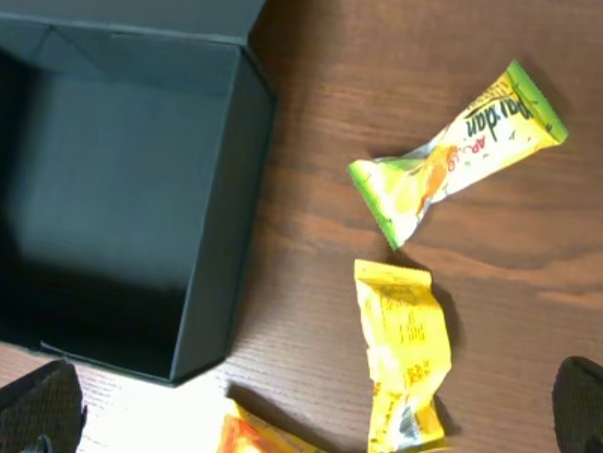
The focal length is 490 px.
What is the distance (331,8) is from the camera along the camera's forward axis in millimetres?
333

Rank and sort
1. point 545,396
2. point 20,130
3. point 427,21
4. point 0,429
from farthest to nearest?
point 20,130 > point 427,21 > point 545,396 > point 0,429

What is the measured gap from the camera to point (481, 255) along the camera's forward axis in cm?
30.1

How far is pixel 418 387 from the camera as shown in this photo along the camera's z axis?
0.27 meters

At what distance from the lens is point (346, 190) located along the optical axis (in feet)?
1.05

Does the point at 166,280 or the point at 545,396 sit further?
the point at 166,280

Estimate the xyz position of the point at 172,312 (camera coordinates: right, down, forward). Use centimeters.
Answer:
(-8.5, 5.7, 32.5)

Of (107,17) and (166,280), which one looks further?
(166,280)

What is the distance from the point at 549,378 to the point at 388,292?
0.11m

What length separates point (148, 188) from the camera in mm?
338

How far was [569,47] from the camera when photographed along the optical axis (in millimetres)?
304

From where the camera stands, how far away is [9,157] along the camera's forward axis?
35.2cm

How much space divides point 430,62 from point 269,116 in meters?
0.11

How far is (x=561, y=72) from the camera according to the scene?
11.93 inches

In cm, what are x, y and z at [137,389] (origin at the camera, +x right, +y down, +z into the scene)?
(-11.0, 10.9, 33.1)

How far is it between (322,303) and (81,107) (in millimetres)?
222

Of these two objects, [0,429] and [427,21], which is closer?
[0,429]

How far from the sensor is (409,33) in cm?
32.2

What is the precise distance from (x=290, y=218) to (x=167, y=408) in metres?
0.15

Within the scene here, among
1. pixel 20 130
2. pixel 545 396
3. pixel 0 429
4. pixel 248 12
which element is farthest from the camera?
pixel 20 130

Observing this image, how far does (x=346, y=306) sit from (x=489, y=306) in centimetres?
8.8

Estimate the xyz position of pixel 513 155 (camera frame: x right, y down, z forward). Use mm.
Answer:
(123, -41, 280)

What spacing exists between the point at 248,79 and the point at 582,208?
0.21 m
